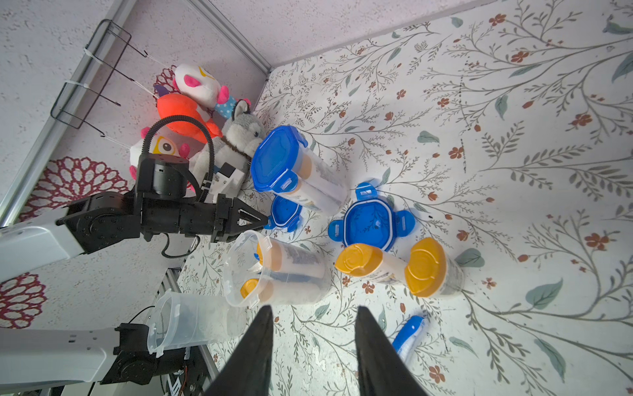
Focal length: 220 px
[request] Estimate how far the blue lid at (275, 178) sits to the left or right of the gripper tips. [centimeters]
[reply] 4.9 centimeters to the left
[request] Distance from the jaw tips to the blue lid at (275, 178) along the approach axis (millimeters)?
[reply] approx. 185 millimeters
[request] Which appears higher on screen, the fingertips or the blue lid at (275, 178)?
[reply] the blue lid at (275, 178)
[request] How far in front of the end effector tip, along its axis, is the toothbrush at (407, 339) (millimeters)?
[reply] approx. 89 millimeters
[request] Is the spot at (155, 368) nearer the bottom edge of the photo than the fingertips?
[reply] yes
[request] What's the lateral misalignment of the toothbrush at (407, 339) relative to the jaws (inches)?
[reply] 4.0 inches to the right
